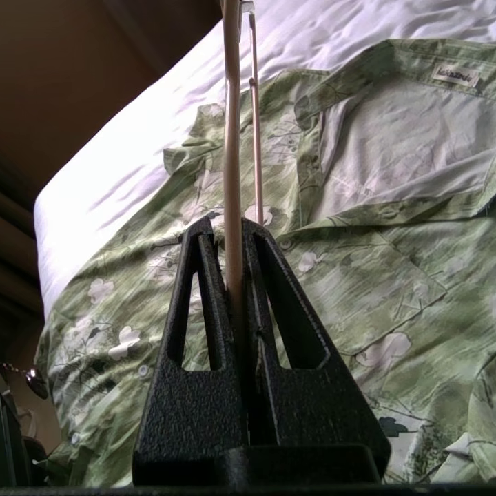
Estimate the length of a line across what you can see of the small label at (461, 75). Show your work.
Real size ≈ 4.7 cm
Edges: (434, 69), (478, 80)
Size in the image = √((478 − 434)² + (80 − 69)²) = 45 px
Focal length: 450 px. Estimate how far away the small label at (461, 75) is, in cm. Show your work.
Depth = focal length × real size ÷ size in the image = 450 × 4.7 ÷ 45 = 47.0 cm
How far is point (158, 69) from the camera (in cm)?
165.2
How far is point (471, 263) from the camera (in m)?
0.359
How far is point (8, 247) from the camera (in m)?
1.574
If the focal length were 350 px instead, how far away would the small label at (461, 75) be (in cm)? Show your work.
Depth = focal length × real size ÷ size in the image = 350 × 4.7 ÷ 45 = 36.6 cm
